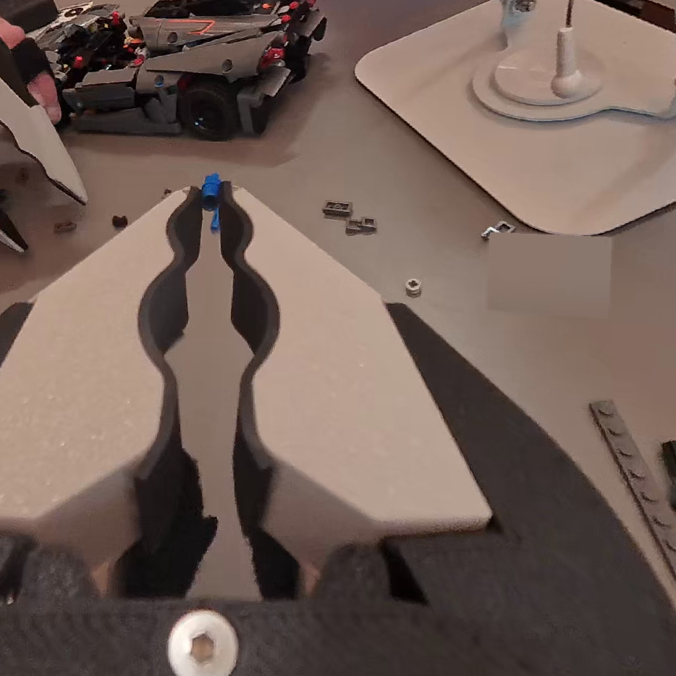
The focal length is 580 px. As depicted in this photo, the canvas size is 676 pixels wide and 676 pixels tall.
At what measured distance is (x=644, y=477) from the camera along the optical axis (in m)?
0.246

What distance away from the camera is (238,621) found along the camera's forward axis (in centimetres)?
5.6

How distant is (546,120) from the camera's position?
356mm

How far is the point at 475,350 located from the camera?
285mm

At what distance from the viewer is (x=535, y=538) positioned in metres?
0.072

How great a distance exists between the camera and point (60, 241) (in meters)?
0.356

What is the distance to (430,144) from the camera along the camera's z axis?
1.201 feet

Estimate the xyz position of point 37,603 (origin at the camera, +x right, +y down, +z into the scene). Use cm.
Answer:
(-2.8, 2.4, 5.2)

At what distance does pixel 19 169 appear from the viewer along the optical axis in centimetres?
40.8

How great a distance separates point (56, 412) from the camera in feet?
0.235
